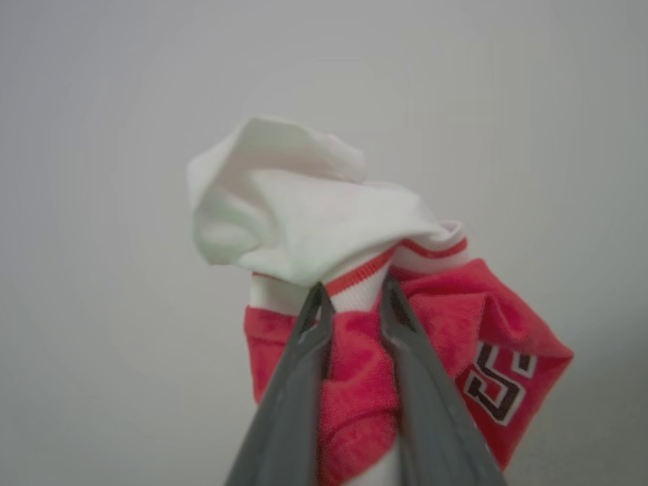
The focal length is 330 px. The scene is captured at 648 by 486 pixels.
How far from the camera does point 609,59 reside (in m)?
0.45

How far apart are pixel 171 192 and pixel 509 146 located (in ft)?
1.68

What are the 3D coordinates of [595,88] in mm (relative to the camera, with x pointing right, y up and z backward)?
(421, 241, -461)

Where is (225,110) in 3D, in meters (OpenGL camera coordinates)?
(-0.138, 0.186, -0.472)

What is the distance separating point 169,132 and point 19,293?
0.30m

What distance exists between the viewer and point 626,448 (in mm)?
388

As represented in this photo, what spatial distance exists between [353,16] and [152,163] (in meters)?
0.35

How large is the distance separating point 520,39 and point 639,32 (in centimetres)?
20.6

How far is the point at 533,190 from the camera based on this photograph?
492mm

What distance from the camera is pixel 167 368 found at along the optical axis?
0.52 metres

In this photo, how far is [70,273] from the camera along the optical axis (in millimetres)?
501

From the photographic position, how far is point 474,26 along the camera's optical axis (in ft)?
1.45

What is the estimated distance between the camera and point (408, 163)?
48.9cm

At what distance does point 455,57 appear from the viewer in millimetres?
454

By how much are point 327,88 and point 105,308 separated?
45.0 cm

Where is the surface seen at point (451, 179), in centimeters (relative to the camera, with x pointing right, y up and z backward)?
(19.6, 9.7, -49.4)

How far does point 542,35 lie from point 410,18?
0.20 meters

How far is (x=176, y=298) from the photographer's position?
0.52 metres
